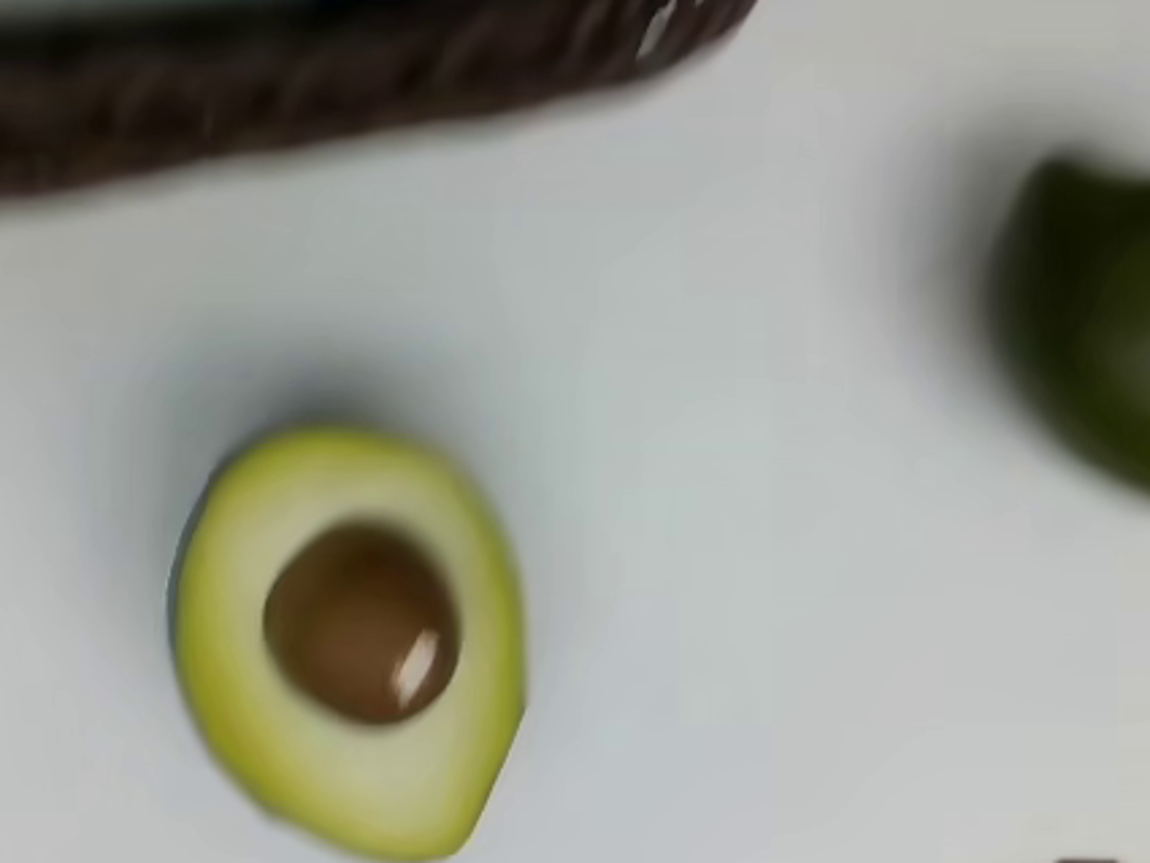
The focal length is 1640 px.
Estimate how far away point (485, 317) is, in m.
0.31
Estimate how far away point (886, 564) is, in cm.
33.9
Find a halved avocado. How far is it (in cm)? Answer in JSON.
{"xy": [350, 637], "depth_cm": 28.4}
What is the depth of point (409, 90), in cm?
22.5
